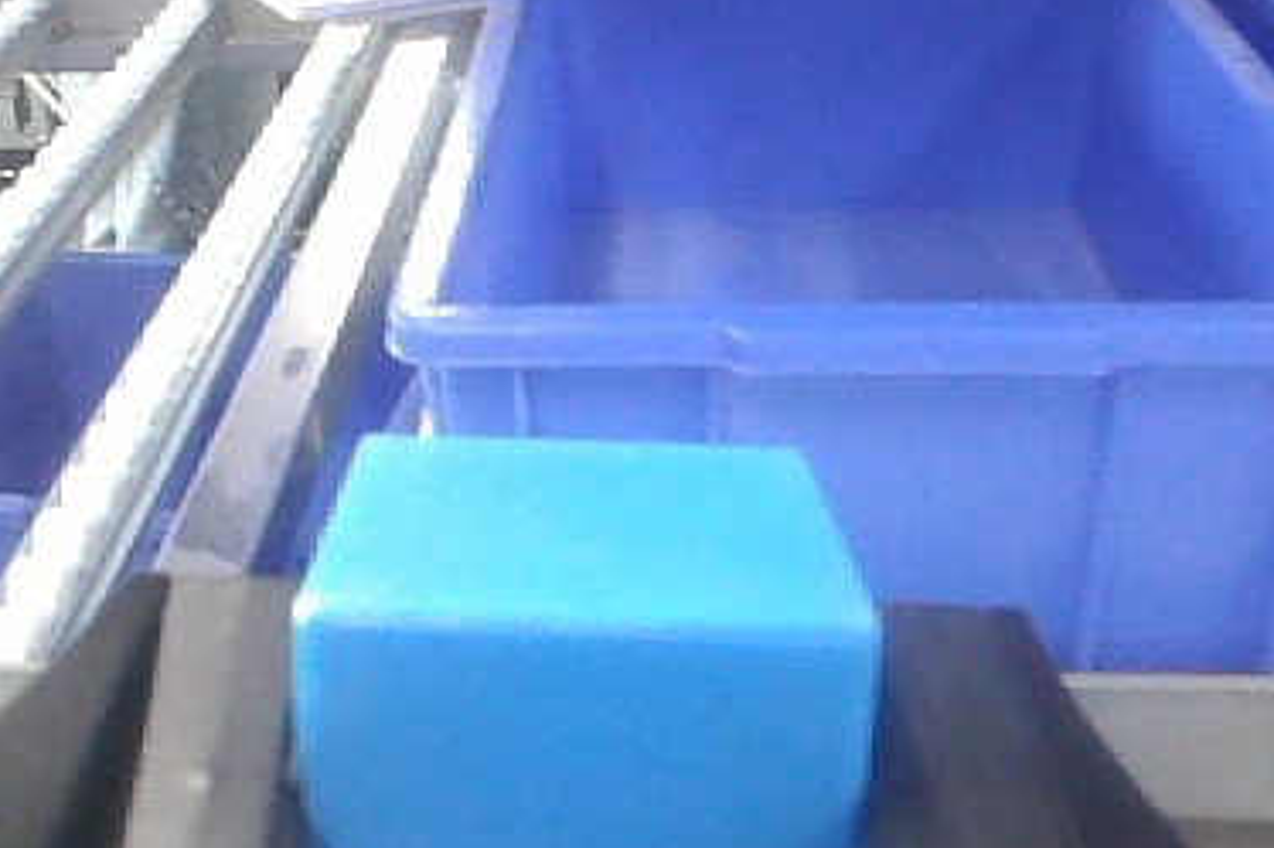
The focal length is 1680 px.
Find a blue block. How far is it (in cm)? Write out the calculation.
Pixel: (587, 631)
Endpoints: (296, 773), (865, 789)
Size in the image = √((865 - 296)² + (789 - 773)²) = 569 px
Actual size ≈ 3.3 cm
Depth = focal length · actual size / size in the image = 1680 · 3.3 / 569 = 9.7 cm
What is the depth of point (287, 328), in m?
0.847
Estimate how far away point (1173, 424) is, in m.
0.554
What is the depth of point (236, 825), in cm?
9.1
